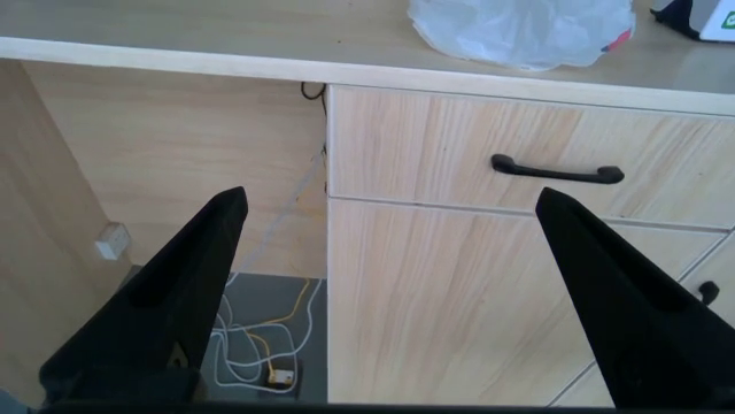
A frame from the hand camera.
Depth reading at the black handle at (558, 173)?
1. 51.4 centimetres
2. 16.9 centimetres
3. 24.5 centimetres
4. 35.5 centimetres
4
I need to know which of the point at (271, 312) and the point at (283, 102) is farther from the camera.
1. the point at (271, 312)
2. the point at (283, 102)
1
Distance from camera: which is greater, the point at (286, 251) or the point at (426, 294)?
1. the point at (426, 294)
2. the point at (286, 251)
2
